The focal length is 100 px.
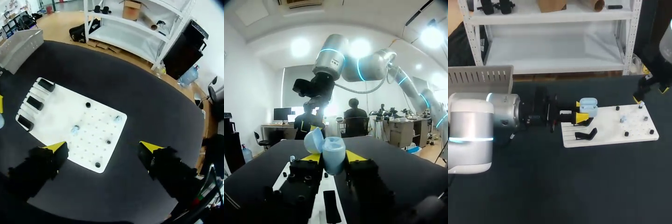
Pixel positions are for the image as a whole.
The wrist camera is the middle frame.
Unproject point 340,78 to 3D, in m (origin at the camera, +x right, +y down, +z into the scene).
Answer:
(0.148, -1.004, 2.796)

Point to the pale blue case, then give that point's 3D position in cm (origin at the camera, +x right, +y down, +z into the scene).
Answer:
[326,149], at (-1.0, 4.1, 10.1)

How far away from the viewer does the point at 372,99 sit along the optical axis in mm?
2894

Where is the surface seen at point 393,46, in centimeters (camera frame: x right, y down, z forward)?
(139.4, -157.0, 167.1)

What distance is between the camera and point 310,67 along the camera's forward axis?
2685mm

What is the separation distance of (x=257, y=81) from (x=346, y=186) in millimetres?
2587

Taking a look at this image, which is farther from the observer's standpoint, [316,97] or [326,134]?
[326,134]

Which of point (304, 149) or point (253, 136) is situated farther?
point (253, 136)

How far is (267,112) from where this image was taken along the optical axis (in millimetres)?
2145

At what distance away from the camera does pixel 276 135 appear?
2.28m

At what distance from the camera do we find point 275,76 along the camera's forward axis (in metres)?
2.48

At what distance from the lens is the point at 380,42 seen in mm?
1619

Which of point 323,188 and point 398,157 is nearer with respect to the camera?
point 323,188

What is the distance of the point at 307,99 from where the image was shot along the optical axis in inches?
103.84

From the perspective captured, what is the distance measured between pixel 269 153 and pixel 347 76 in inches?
19.53

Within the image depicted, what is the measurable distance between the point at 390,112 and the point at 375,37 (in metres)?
1.63

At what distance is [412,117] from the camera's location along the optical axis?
1640 mm

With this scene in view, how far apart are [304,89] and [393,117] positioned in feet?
6.74
